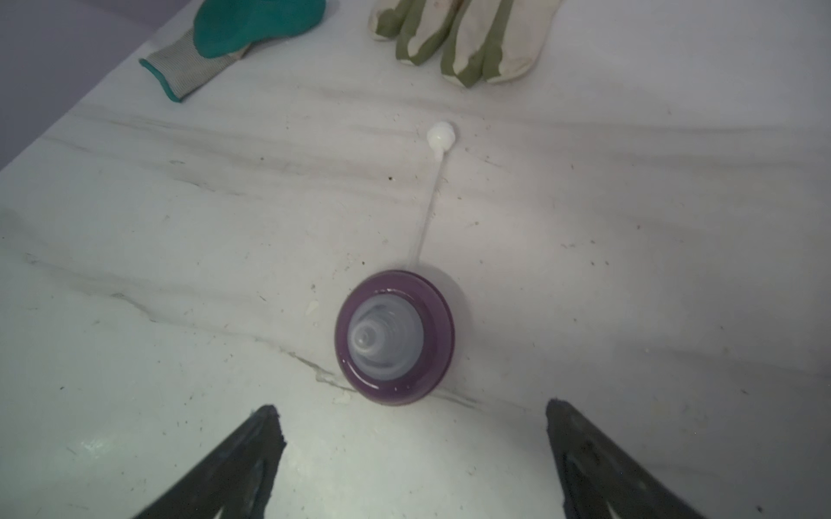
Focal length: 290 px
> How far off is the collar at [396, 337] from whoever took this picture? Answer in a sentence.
The picture puts the collar at [396, 337] at a depth of 144 millimetres.
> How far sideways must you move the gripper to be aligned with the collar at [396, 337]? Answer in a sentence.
Measured sideways from the fingers, the position of the collar at [396, 337] is 8 millimetres left.
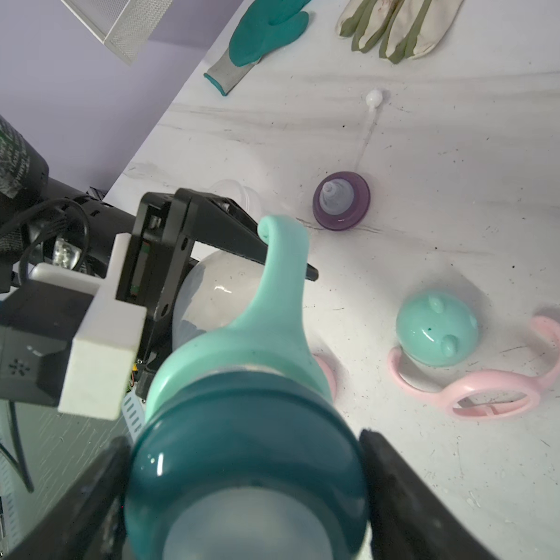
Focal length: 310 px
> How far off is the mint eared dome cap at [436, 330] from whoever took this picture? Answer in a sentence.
The picture puts the mint eared dome cap at [436, 330] at a depth of 271 millimetres.
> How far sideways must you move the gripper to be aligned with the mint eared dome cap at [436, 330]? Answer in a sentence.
Measured sideways from the fingers, the position of the mint eared dome cap at [436, 330] is 165 millimetres right.
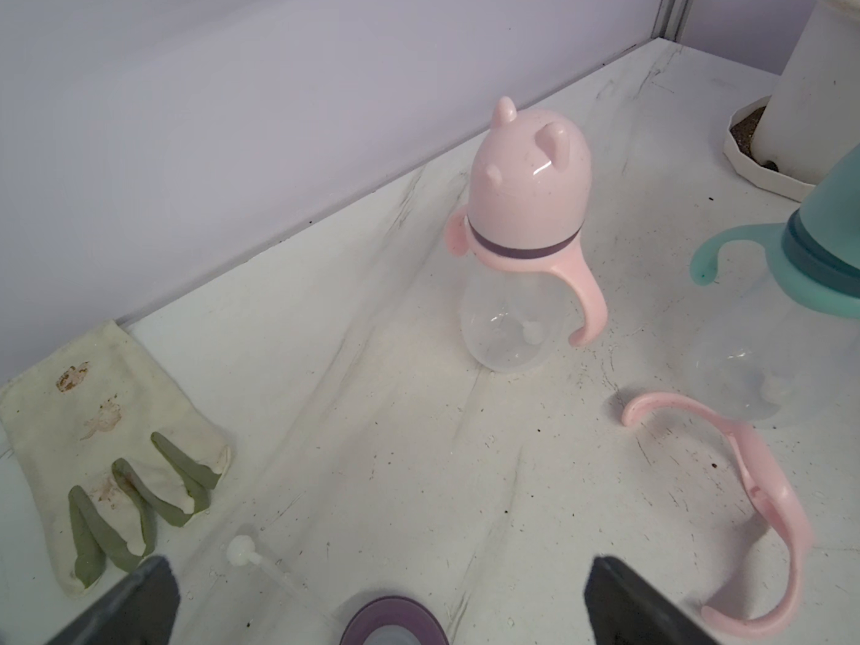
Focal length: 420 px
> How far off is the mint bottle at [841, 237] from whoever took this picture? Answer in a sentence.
The picture puts the mint bottle at [841, 237] at a depth of 189 millimetres.
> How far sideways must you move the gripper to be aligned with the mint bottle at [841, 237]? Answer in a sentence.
Measured sideways from the fingers, the position of the mint bottle at [841, 237] is 207 millimetres right.
